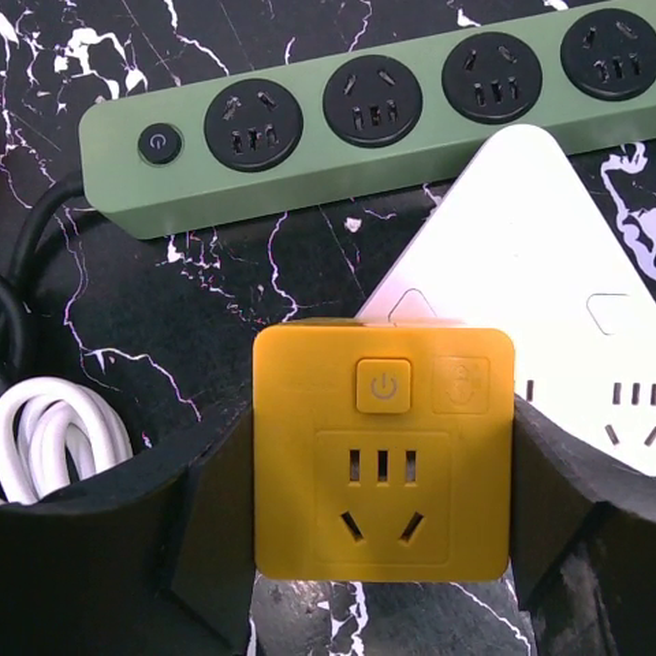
Input: Robot self-check: advance 1.3 centimetres in gripper direction; still short of the white triangular adapter? Reply YES or NO.
Output: YES.
Input: Need depth of the yellow cube plug from the camera. Round it. Don't use digits.
Output: Twelve centimetres.
Input: What is the current distance between the fingertips and the green power strip? Round it. Don't use digits.
Output: Eleven centimetres.
Input: gripper has to go right for the white triangular adapter? Reply YES or NO.
Output: YES.
